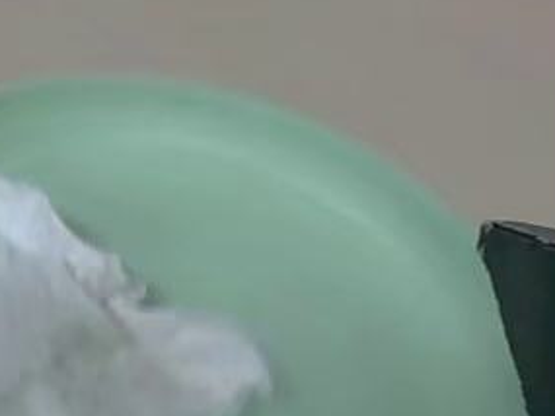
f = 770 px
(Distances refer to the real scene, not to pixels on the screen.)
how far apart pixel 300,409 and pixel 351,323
34 mm
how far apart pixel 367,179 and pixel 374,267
33 mm
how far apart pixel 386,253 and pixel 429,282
15 mm
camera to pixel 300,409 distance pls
204 mm
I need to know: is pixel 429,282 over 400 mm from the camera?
No
